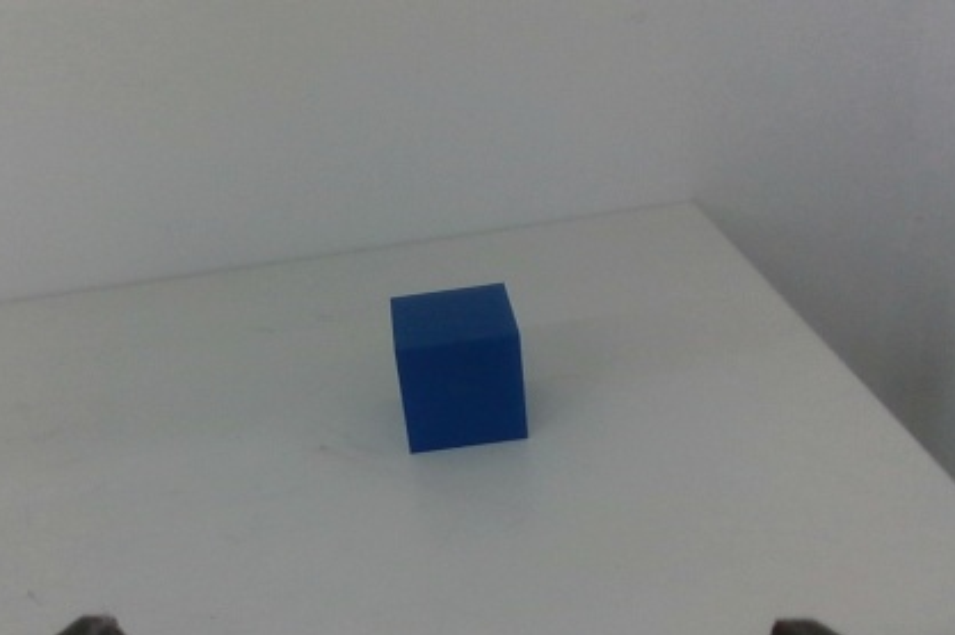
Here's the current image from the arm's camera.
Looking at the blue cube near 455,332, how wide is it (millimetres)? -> 49 mm
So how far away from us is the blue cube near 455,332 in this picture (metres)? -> 0.416 m
